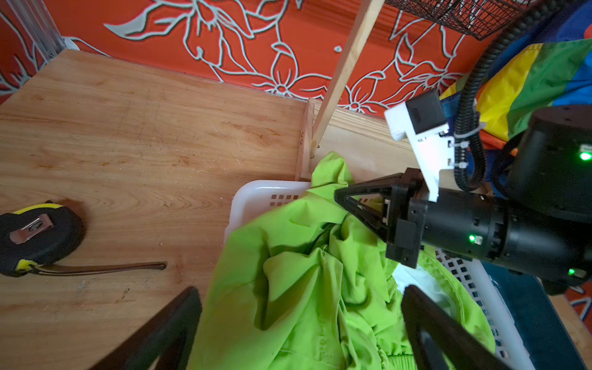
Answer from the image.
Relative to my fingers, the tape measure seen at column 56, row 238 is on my left.
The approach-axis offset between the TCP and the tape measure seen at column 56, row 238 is one hundred twenty-three millimetres.
